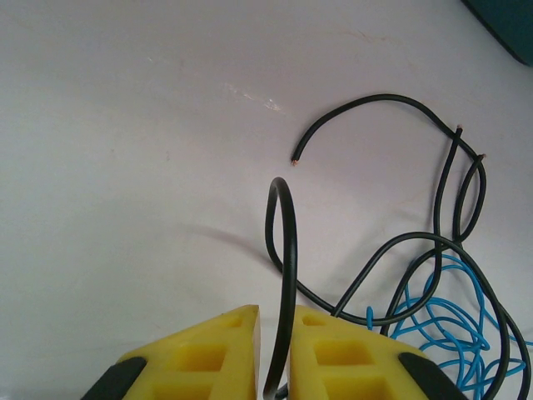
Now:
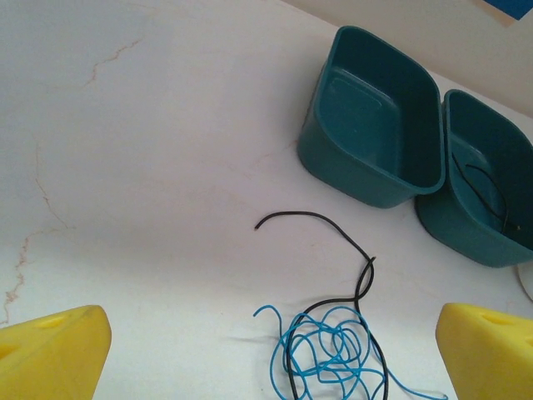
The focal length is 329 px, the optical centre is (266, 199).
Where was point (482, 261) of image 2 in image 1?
out of view
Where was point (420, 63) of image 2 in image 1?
out of view
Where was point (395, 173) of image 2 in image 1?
out of view
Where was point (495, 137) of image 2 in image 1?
out of view
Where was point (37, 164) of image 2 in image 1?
out of view
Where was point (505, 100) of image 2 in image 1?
out of view
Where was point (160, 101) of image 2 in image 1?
out of view
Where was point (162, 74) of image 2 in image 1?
out of view
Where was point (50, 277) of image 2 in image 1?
out of view
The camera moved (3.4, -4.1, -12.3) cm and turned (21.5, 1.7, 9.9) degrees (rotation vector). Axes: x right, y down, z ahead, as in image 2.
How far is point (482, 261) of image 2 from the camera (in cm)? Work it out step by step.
Match in image 1: out of view, so can't triangulate
Depth ≈ 38.9 cm
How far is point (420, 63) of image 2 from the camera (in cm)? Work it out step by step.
Match in image 1: out of view, so can't triangulate
Depth ≈ 62.0 cm
